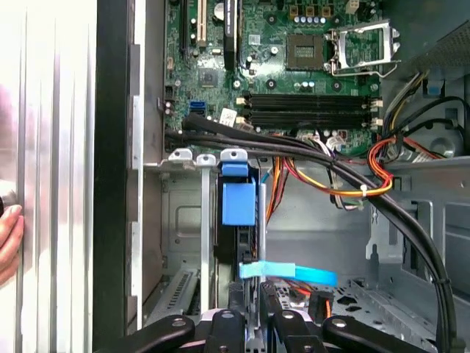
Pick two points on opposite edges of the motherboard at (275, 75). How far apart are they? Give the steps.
Actual size ~ 24.5 cm
Opposite edges: (165, 74), (378, 77)
Apparent size = sqrt((378 - 165)**2 + (77 - 74)**2) = 213 px
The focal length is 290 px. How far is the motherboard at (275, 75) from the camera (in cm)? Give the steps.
Depth = focal length * actual size / apparent size = 290 * 24.5 / 213 = 33.4 cm
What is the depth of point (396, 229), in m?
0.288
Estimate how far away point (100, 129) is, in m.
0.169
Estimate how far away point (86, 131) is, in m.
0.344
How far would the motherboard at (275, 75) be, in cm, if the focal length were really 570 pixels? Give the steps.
Depth = focal length * actual size / apparent size = 570 * 24.5 / 213 = 65.6 cm
